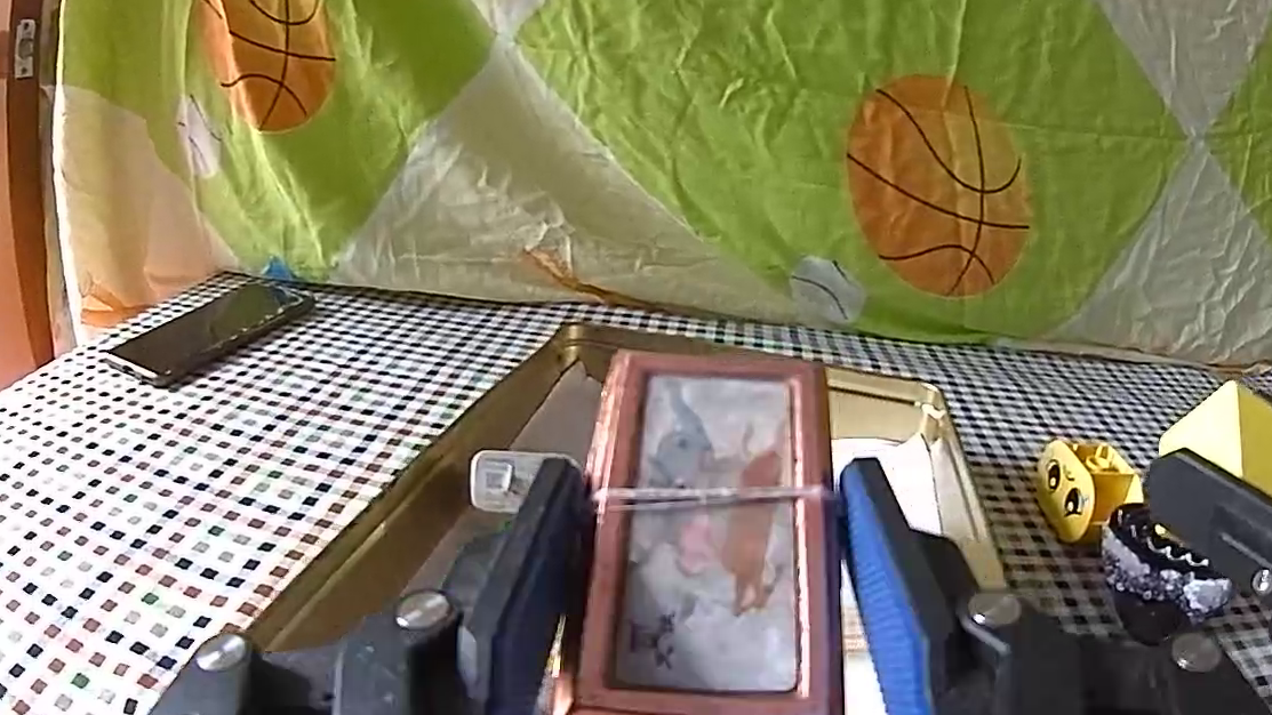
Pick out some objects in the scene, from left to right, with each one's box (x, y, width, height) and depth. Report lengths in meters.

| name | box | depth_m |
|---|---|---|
| black smartphone | [104, 281, 210, 105] | 0.338 |
| yellow toy with eyes | [1035, 439, 108, 105] | 0.289 |

